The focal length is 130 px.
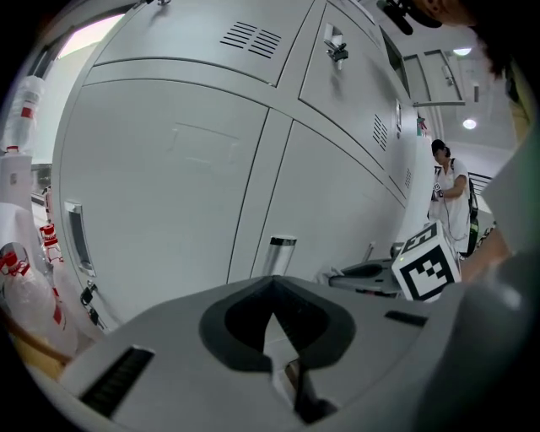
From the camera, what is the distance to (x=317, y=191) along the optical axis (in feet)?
0.548

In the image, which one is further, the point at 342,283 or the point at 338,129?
the point at 342,283

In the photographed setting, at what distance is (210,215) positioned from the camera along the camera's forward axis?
0.123 m

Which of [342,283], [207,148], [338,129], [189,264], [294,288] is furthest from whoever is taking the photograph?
[342,283]

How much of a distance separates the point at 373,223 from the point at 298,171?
25.0 cm

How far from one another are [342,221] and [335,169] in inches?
3.59

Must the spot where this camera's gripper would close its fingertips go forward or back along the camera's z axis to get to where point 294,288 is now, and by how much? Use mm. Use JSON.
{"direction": "back", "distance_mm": 28}

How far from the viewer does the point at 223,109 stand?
0.100 metres

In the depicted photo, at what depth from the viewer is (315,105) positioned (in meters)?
0.132

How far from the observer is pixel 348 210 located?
0.672 feet

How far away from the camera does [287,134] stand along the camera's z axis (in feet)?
0.429

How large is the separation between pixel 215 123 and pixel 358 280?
0.276 meters

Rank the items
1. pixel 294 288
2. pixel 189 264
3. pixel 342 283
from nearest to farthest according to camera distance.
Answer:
1. pixel 294 288
2. pixel 189 264
3. pixel 342 283

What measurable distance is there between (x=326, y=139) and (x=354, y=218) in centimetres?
15.6

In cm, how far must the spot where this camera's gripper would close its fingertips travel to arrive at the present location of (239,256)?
6.0

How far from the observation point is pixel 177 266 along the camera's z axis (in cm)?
12.1

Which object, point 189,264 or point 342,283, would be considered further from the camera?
point 342,283

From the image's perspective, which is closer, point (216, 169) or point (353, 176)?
point (216, 169)

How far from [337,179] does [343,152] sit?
4.4cm

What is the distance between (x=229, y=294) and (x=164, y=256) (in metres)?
0.099

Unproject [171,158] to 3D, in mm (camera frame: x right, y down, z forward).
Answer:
(-93, -54, 95)

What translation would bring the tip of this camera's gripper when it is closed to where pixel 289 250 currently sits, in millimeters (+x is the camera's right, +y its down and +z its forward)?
(19, -4, 65)

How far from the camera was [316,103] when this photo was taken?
132mm

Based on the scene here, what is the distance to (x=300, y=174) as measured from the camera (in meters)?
0.150

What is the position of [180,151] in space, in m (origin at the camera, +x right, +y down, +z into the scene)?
(-0.084, -0.060, 0.097)

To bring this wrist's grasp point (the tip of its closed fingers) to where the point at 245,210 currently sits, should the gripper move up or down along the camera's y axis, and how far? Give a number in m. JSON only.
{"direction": "up", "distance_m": 0.058}

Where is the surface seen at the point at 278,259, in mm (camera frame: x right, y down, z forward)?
(10, 62, 171)
